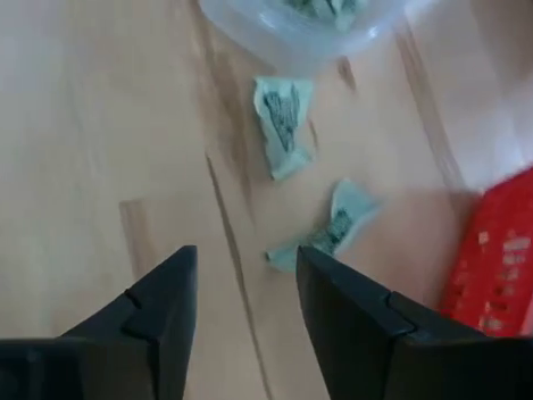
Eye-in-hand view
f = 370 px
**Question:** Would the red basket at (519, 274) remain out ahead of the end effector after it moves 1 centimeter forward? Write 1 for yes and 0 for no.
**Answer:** 1

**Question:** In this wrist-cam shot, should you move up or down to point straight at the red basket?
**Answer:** down

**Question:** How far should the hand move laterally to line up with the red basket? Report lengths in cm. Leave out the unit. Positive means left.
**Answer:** -10.3

